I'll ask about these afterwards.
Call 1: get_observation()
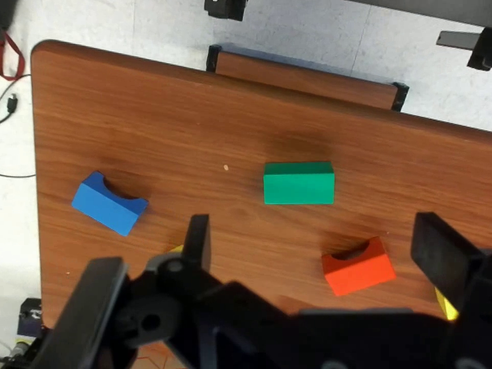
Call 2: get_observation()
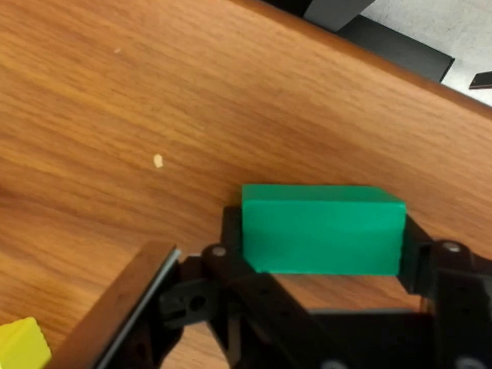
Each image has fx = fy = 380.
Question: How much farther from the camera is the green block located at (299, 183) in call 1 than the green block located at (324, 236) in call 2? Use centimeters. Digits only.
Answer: 17.7

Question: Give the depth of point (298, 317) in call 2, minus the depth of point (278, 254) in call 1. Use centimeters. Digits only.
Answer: -30.1

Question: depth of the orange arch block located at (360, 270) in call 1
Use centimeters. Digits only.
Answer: 34.3

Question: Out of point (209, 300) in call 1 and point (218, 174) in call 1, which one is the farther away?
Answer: point (218, 174) in call 1

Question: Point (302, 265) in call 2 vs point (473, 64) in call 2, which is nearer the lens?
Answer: point (302, 265) in call 2

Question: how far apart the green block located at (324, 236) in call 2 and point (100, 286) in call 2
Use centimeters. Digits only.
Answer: 11.4

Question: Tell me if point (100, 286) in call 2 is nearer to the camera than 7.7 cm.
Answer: no

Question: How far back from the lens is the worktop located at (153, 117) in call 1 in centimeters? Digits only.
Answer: 34.9

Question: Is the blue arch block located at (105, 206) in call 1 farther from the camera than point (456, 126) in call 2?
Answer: yes

